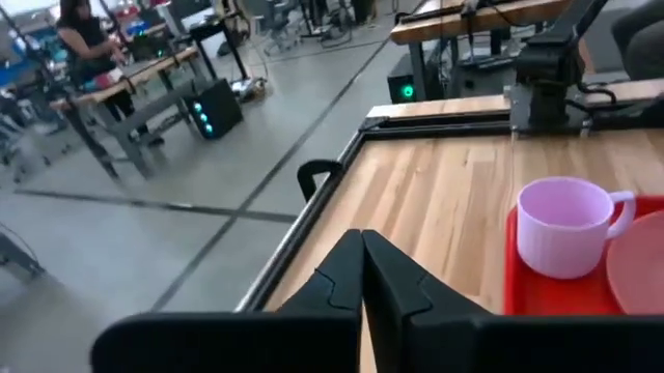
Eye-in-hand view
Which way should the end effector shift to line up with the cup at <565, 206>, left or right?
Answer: right
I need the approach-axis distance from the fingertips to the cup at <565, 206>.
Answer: ~26cm
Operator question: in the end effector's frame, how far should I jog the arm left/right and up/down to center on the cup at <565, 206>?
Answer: 25cm right, 9cm down
